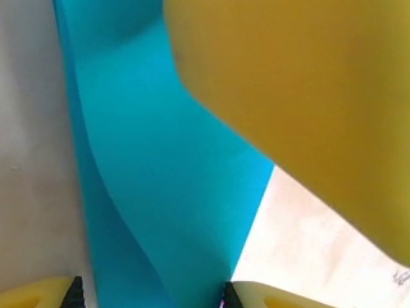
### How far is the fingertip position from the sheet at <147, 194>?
approx. 2.1cm

